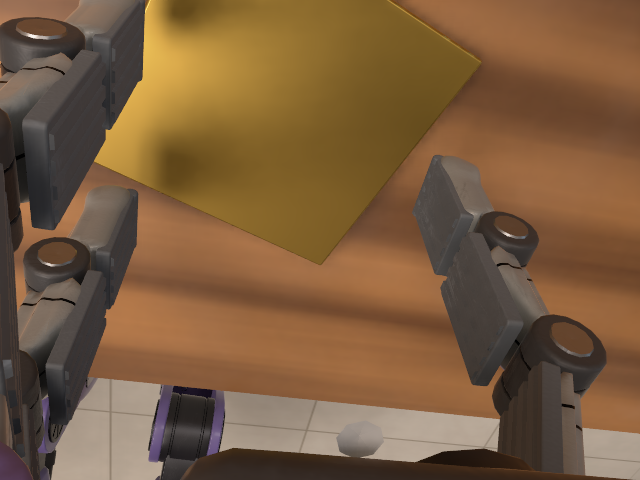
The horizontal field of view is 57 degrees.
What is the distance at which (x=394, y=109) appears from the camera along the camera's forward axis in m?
0.181

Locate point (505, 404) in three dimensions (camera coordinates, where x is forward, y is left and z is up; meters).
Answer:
(0.121, -0.038, -0.034)

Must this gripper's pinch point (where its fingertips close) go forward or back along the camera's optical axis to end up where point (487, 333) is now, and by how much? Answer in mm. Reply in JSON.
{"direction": "back", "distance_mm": 31}

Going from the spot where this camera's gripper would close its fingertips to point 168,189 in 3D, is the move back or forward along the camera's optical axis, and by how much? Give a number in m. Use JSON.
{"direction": "forward", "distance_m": 0.042}

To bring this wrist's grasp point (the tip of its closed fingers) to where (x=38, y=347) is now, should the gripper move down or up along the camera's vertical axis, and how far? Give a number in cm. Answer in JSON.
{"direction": "down", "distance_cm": 3.4}

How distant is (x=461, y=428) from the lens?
158.5 centimetres

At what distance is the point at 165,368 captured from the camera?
253 mm

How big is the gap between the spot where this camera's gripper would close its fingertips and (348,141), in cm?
4.3

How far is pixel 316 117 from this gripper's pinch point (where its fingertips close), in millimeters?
39

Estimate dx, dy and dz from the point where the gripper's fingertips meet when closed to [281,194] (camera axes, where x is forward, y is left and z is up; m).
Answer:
(0.045, 0.004, 0.003)

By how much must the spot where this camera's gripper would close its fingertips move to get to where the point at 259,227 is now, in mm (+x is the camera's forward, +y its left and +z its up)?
(53, 12, -8)

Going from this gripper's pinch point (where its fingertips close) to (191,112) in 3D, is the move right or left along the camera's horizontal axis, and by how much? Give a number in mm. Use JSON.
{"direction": "left", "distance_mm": 30}

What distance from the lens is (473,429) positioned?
5.216 ft

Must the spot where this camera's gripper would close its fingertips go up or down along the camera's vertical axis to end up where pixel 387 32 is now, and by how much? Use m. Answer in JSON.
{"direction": "up", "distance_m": 0.046}

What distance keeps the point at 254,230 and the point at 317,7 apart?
78 mm

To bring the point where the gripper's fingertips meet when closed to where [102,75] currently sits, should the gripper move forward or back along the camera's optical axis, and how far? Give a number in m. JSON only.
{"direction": "back", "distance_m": 0.044}

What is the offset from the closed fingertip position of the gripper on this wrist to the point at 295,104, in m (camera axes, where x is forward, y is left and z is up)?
(0.026, -0.001, 0.029)

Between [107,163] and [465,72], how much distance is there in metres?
0.114

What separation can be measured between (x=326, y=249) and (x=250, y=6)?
3.44 inches

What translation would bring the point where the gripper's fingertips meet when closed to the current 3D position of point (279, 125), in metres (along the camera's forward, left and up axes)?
(0.030, 0.004, 0.023)
